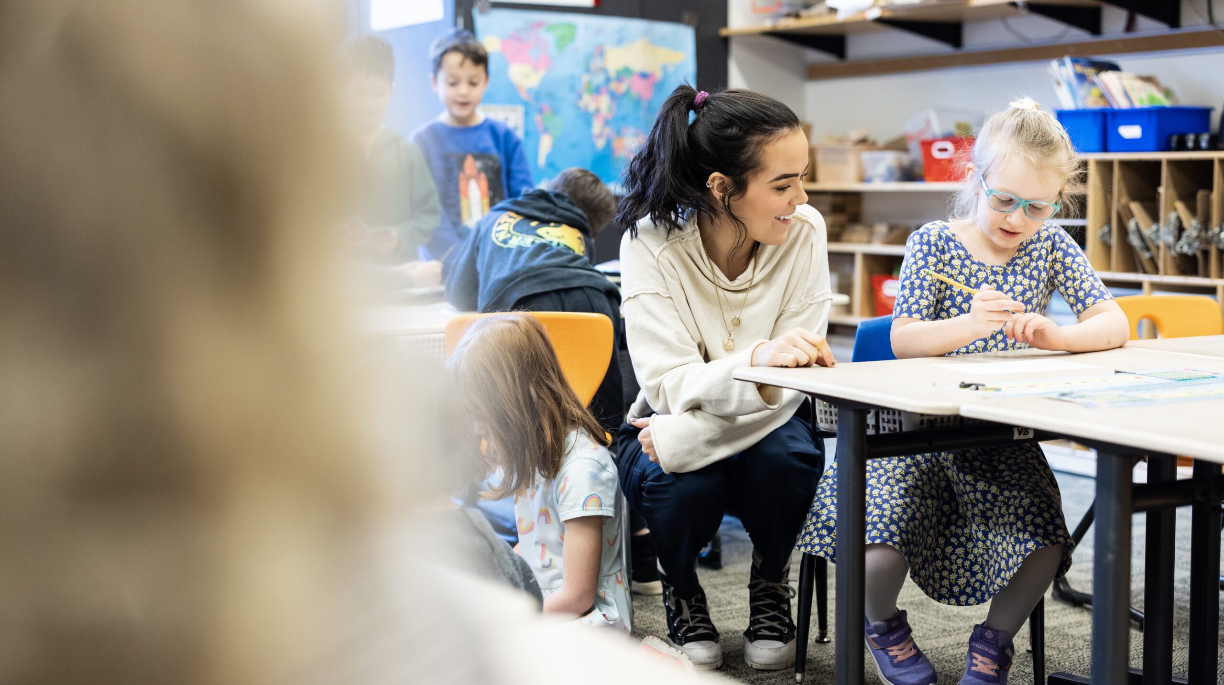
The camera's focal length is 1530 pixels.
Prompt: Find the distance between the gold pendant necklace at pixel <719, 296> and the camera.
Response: 306.9 centimeters

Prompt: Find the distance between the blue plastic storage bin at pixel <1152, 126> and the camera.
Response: 483.7 centimeters

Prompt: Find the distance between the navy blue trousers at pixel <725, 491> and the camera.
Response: 298.4 centimeters

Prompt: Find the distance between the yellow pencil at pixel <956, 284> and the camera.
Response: 295.2 centimeters

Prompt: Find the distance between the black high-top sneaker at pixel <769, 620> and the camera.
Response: 313.2 centimeters

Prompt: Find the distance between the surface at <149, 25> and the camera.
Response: 125.9 centimeters

